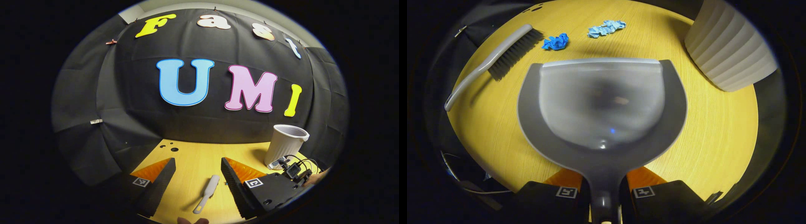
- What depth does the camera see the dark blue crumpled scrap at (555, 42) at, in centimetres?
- 16 cm
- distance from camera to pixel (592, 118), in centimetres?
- 15 cm
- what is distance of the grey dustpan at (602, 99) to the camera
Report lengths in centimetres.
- 16 cm
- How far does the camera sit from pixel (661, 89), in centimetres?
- 16 cm
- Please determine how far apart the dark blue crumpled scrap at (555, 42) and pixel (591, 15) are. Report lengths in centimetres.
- 16 cm
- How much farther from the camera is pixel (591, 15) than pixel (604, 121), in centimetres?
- 5 cm
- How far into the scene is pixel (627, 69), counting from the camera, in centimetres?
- 16 cm
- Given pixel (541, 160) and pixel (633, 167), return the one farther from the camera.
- Pixel (541, 160)
